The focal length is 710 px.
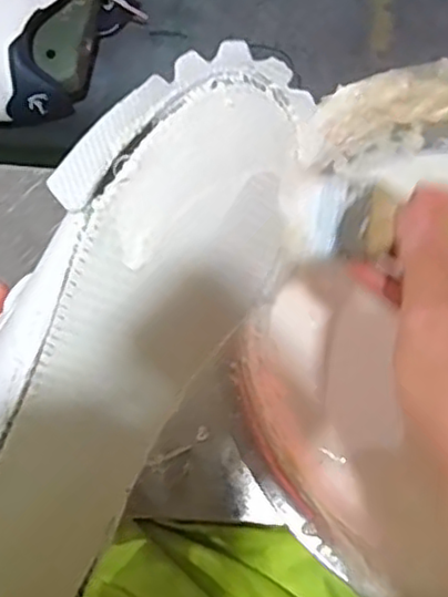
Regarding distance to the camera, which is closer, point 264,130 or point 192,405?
point 264,130

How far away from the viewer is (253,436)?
0.408 meters

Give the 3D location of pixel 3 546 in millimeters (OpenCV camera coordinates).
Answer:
(-85, 96, 293)

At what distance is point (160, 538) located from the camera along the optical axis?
0.498 metres

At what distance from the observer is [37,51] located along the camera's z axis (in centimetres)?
53.7

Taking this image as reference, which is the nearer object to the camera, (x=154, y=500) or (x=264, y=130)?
(x=264, y=130)

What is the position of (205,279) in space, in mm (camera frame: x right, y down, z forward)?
(-8, -9, 301)

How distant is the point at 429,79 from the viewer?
0.451m

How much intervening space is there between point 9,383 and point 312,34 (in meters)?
0.447

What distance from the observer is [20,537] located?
0.296 metres

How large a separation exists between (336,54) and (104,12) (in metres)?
0.201

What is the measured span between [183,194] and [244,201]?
3.1 cm

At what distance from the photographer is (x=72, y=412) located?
290 millimetres

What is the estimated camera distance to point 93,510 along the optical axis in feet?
1.024

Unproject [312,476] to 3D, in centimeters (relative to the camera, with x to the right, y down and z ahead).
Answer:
(5.5, 10.9, 45.2)

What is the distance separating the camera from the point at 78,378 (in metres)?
0.285

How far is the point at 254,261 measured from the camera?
31.4cm

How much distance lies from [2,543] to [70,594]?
1.67 inches

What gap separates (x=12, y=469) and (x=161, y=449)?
0.205 meters

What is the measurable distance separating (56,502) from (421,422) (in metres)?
0.151
